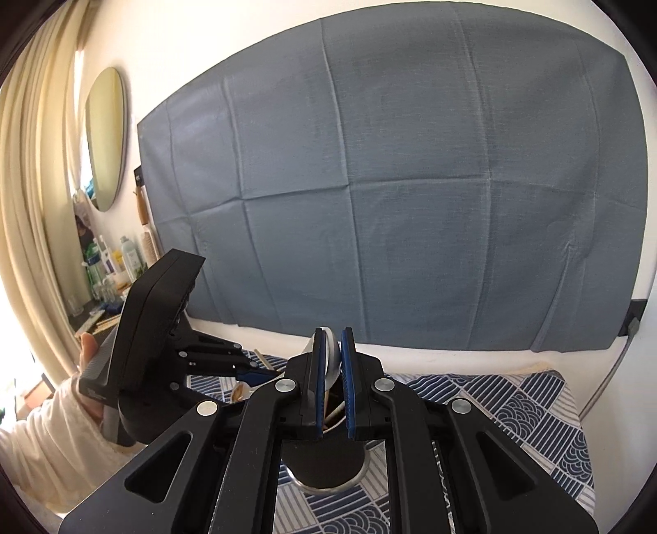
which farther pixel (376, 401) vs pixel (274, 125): pixel (274, 125)
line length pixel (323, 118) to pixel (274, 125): 8.8 centimeters
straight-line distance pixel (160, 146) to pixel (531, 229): 78.9 centimeters
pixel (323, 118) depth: 33.2 centimeters
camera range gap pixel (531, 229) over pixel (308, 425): 21.2 centimeters
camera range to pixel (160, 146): 47.1 centimeters
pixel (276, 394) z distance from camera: 7.4 centimeters
